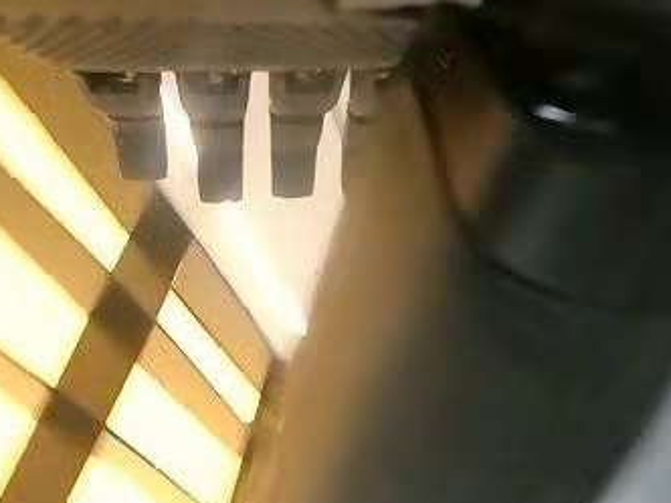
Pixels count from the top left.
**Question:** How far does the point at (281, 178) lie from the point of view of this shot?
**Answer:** 15 cm.

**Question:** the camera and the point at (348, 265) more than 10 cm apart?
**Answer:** No.

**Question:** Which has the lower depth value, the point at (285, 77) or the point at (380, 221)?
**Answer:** The point at (380, 221).

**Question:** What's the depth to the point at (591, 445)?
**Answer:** 7 cm.

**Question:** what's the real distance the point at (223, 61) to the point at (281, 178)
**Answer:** 8 cm.

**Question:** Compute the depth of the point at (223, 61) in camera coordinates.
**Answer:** 8 cm.

